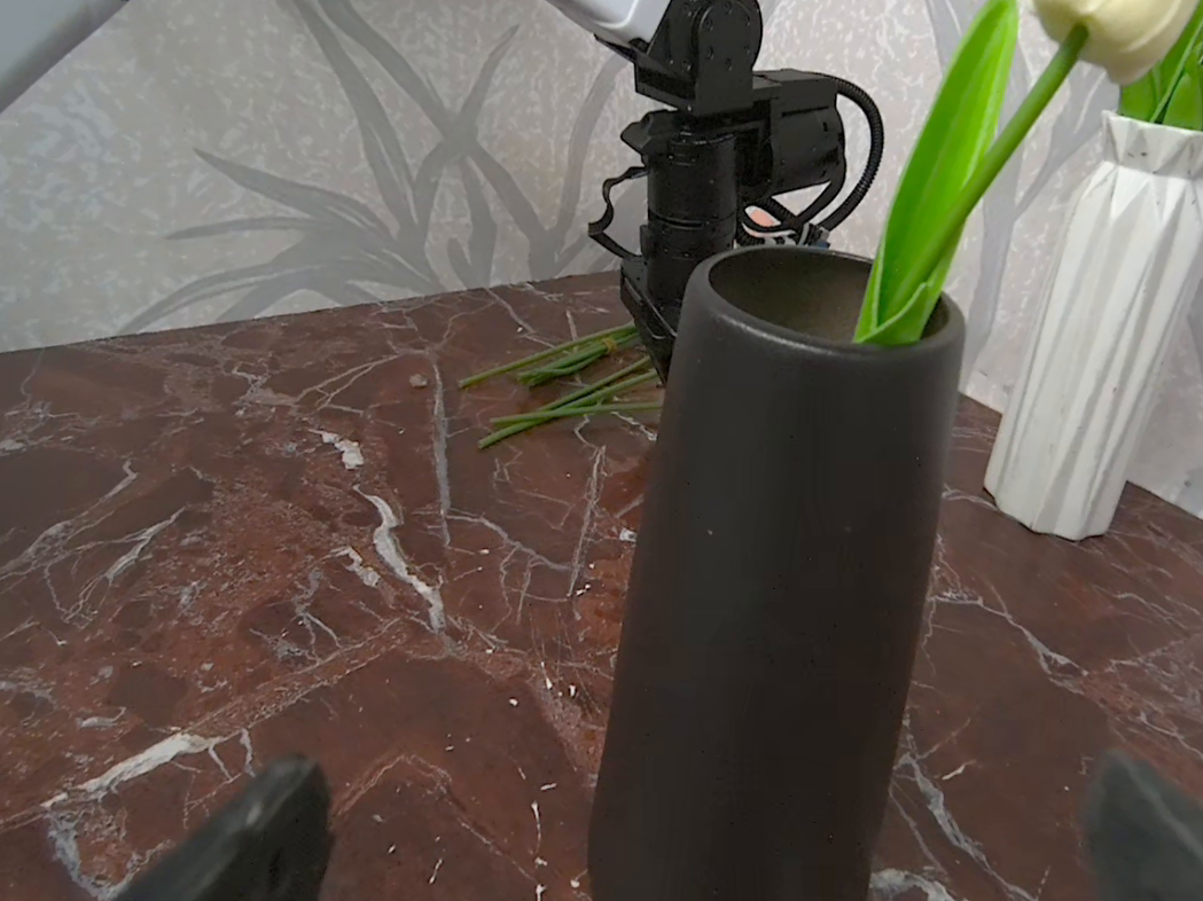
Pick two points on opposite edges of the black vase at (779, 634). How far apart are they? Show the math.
Real span: about 8.1 cm
Edges: (625, 607), (915, 659)
Span in pixels = sqrt((915 - 625)^2 + (659 - 607)^2) = 295 px
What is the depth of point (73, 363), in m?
0.539
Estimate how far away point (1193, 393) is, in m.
0.576
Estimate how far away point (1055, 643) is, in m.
0.414
